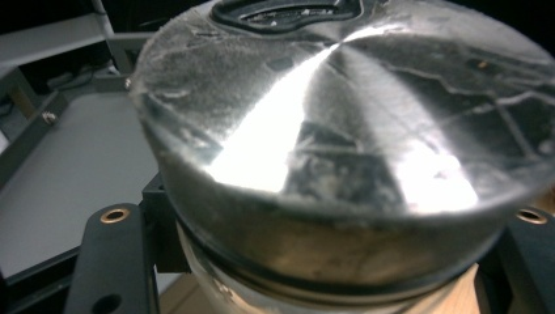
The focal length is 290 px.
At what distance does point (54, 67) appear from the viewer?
2.10 m

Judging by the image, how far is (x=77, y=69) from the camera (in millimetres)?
2237

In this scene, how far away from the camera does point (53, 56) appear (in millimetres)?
2069

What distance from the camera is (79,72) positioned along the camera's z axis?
225.0 cm

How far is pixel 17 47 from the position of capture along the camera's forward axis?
68.56 inches

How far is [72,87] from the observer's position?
83.01 inches
